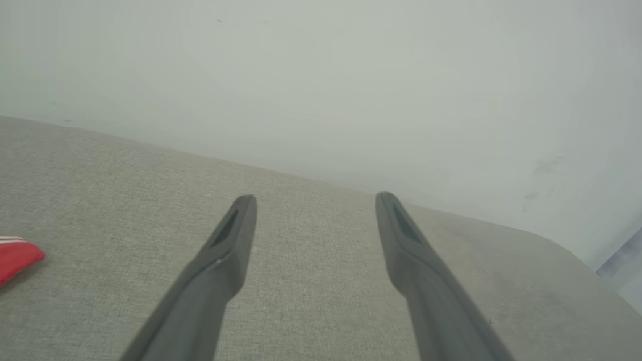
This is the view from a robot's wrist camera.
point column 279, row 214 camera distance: 37 centimetres.
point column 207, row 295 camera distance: 7 centimetres.
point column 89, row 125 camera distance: 59 centimetres.
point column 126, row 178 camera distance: 34 centimetres.
